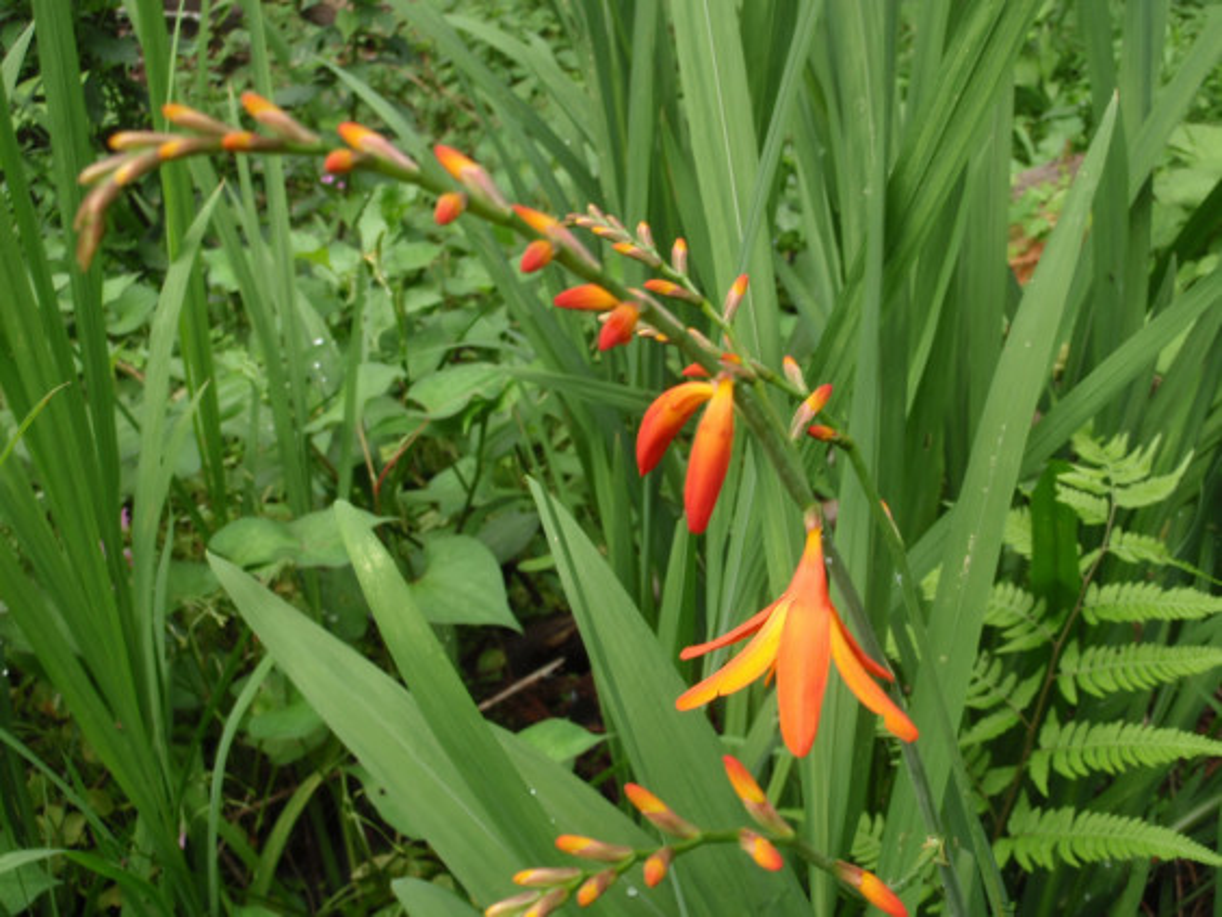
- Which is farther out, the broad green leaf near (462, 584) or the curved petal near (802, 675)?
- The broad green leaf.
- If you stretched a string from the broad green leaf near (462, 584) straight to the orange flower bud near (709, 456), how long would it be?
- Around 23.9 cm.
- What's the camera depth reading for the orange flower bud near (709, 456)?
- Around 29.2 cm.
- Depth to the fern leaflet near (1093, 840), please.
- Around 42.3 cm.
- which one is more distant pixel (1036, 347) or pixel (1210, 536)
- Pixel (1210, 536).
